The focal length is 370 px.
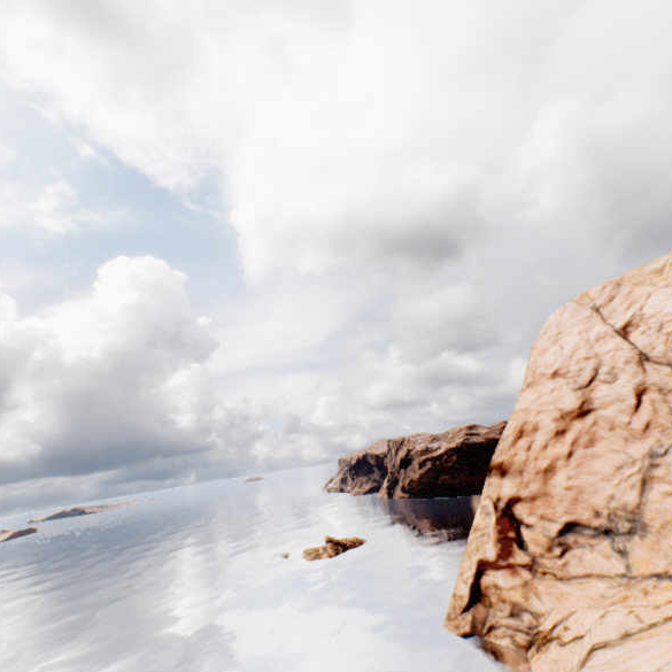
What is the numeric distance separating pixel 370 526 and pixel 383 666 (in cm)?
4580

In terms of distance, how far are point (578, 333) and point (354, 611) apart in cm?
3587

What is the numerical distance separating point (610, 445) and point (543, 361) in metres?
11.6

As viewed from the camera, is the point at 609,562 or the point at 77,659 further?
the point at 77,659

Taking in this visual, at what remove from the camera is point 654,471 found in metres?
28.2

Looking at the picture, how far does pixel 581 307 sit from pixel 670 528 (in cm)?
2286

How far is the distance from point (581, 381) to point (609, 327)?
5859mm

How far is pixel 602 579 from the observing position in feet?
92.7

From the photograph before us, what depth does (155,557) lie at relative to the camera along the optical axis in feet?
232

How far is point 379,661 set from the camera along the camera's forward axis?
86.2ft

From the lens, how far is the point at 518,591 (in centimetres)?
2827

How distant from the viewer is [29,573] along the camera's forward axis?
73.3m

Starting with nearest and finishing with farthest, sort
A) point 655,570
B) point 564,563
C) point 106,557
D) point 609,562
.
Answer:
point 655,570, point 609,562, point 564,563, point 106,557

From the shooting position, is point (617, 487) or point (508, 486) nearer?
point (617, 487)

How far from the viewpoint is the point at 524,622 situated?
86.8 feet

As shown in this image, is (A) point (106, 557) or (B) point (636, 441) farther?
(A) point (106, 557)

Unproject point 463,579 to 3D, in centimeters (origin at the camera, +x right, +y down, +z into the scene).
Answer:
(1075, 2066, 3109)

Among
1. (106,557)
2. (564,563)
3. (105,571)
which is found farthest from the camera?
(106,557)

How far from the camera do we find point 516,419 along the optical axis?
133ft

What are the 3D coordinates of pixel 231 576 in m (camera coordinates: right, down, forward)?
(-14.93, 34.22, 51.55)

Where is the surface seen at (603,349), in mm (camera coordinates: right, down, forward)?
(25817, 1392, 36084)

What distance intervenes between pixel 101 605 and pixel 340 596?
1303 inches

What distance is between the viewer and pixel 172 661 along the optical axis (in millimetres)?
30505
